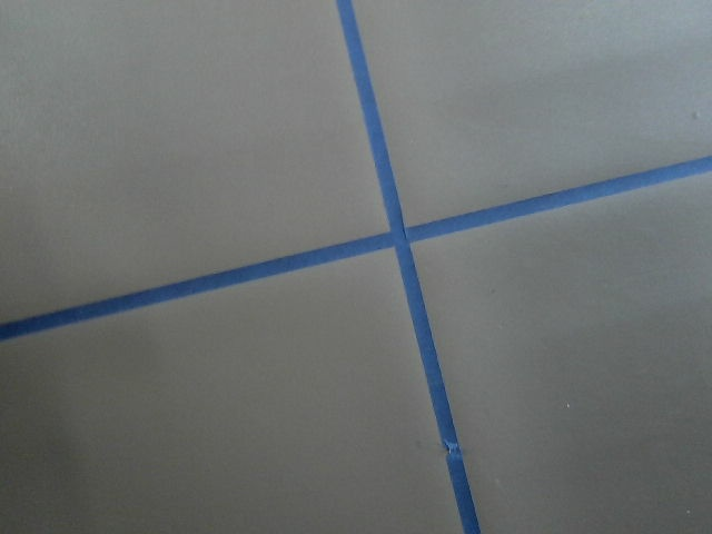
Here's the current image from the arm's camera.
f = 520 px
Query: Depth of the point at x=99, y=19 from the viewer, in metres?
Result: approximately 0.330 m
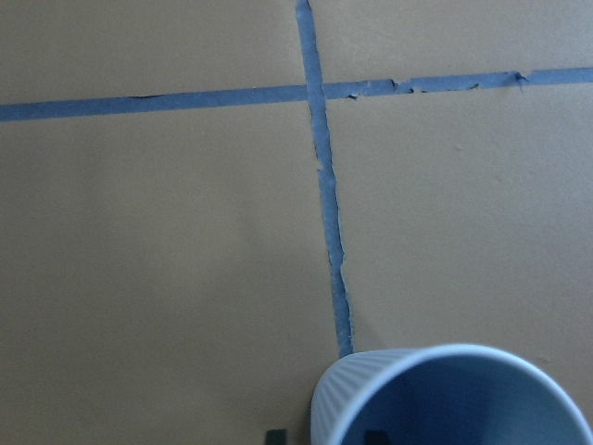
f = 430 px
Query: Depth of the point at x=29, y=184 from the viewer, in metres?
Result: approximately 0.227 m
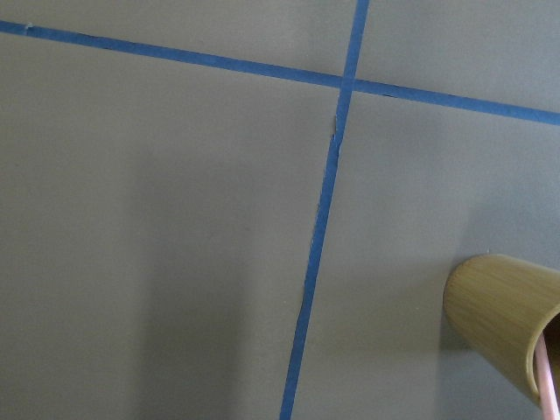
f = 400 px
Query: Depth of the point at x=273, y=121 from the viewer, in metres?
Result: approximately 0.349 m
